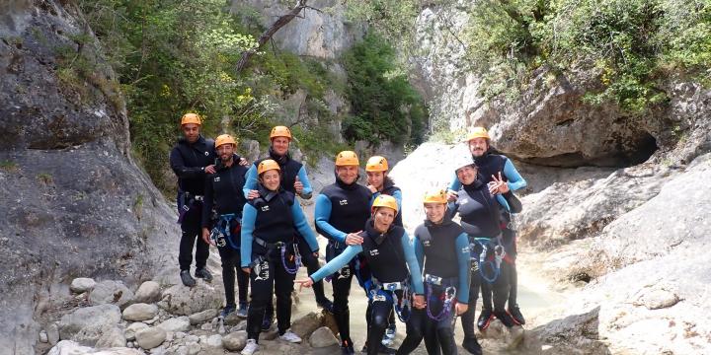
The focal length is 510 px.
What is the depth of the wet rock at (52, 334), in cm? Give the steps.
Edges: (50, 323), (55, 344)
True size ≈ 24.0 cm
Size in the image = √((55 - 50)² + (344 - 323)²) = 22 px
Depth = focal length · true size / size in the image = 510 · 24.0 / 22 = 556.4 cm
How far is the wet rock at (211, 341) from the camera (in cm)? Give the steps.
Edges: (200, 341), (221, 341)
True size ≈ 24.7 cm
Size in the image = 221 - 200 = 21 px
Depth = focal length · true size / size in the image = 510 · 24.7 / 21 = 599.9 cm
